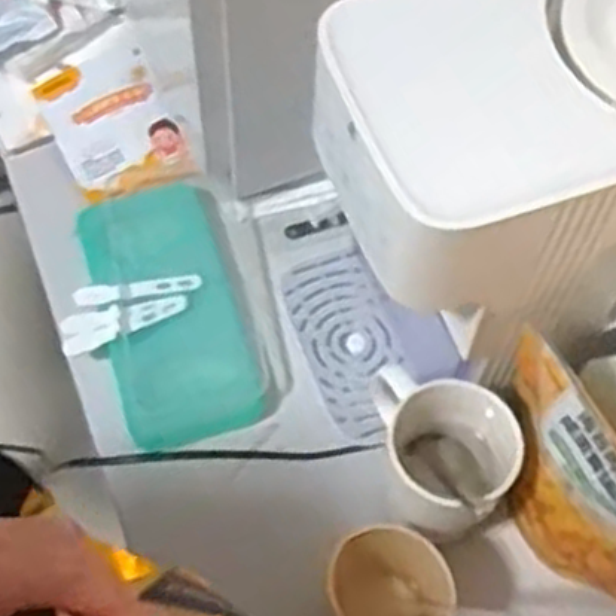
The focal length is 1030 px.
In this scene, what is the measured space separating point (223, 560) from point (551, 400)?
27.0 centimetres

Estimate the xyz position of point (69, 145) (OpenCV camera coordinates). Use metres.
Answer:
(-0.199, -0.136, 0.839)

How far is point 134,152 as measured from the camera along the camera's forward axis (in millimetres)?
838

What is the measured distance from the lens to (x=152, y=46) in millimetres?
880

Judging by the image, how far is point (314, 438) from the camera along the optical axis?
0.743 metres

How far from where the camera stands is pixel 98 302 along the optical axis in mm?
757

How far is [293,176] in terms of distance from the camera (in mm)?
812

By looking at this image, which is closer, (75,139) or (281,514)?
(281,514)

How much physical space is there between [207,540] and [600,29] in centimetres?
42.6

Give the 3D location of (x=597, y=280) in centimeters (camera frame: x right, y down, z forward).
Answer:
(16.4, -1.7, 61.5)

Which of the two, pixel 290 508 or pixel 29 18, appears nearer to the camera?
pixel 290 508

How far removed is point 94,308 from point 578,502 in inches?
14.06

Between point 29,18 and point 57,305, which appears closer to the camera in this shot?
point 57,305

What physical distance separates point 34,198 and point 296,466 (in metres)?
0.308

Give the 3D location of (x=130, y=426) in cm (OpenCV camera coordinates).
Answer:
(-12.8, 8.5, 73.7)

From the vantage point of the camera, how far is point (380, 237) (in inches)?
20.85

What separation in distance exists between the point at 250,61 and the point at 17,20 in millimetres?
286

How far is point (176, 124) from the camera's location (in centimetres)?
86.3

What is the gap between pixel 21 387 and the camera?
72.61 inches

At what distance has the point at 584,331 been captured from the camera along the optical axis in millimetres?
675

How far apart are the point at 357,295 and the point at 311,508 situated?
16.2cm
